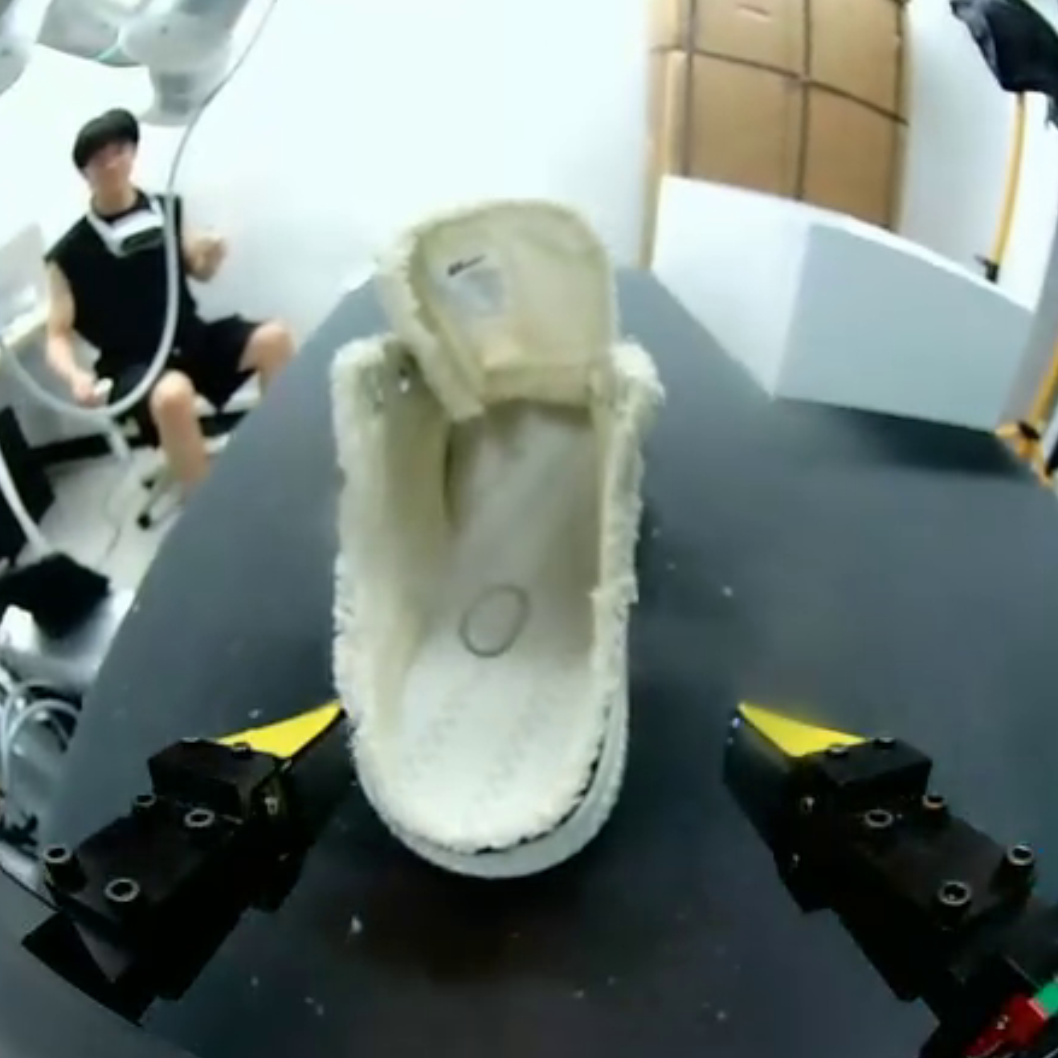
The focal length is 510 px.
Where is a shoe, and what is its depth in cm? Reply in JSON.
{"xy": [485, 618], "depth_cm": 17.8}
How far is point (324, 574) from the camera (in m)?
0.210
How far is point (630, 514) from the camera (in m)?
0.127
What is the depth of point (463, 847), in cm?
9.7
